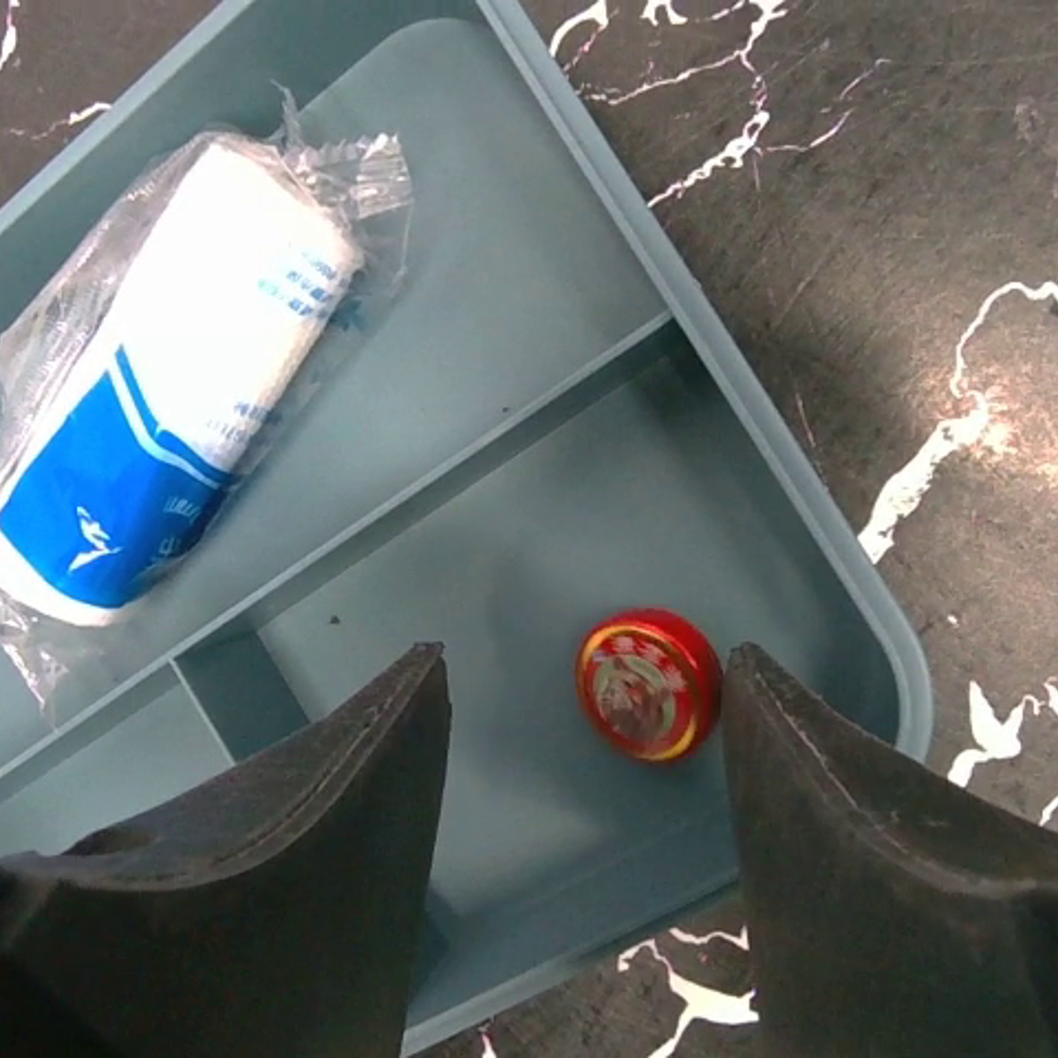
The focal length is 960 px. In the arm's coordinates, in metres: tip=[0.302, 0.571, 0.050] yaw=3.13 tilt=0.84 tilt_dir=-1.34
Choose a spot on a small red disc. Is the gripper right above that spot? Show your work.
Small red disc: at (649, 660)
Going straight down, the gripper lands at: (601, 647)
Offset right in the image ≈ 0.009 m
Offset up in the image ≈ -0.002 m
Image right, in the arm's axes = (cos(yaw), sin(yaw)) = (cos(3.13), sin(3.13)) = (-1.000, 0.012)
Image up, in the arm's axes = (-sin(yaw), cos(yaw)) = (-0.012, -1.000)
Move = offset right × image right + offset up × image up = 0.009 × (-1.000, 0.012) + (-0.002) × (-0.012, -1.000) = (-0.009, 0.002) m
Goal = tip + move = (0.302, 0.571) + (-0.009, 0.002) = (0.293, 0.573) m
Distance to move = √((-0.009)² + 0.002²) = 0.009 m
Lined up (within 0.02 m)? 0.009 < 0.02, so yes
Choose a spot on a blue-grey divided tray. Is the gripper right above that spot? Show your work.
Blue-grey divided tray: at (536, 472)
Going straight down, the gripper lands at: (601, 647)
Offset right in the image ≈ -0.013 m
Offset up in the image ≈ 0.029 m
Image right, in the arm's axes = (cos(yaw), sin(yaw)) = (cos(3.13), sin(3.13)) = (-1.000, 0.012)
Image up, in the arm's axes = (-sin(yaw), cos(yaw)) = (-0.012, -1.000)
Move = offset right × image right + offset up × image up = -0.013 × (-1.000, 0.012) + 0.029 × (-0.012, -1.000) = (0.013, -0.029) m
Goal = tip + move = (0.302, 0.571) + (0.013, -0.029) = (0.315, 0.542) m
Distance to move = √(0.013² + (-0.029)²) = 0.032 m
Lined up (within 0.02 m)? 0.032 ≥ 0.02, so no
